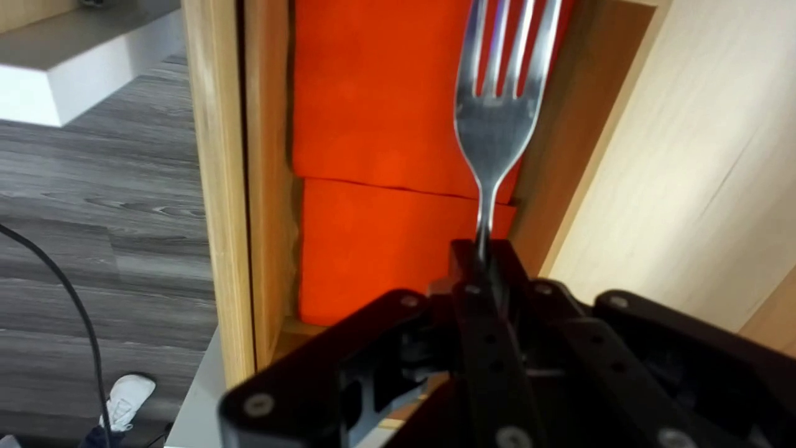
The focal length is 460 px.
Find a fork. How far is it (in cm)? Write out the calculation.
Location: (495, 116)
Edge pixels: (454, 120), (531, 135)
Size in pixels = sqrt((531 - 454)^2 + (135 - 120)^2) = 78 px
Actual size ≈ 2.6 cm
Distance = focal length * actual size / size in pixels = 460 * 2.6 / 78 = 15.3 cm
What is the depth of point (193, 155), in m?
1.092
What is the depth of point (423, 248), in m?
0.294
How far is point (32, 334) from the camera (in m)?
1.439
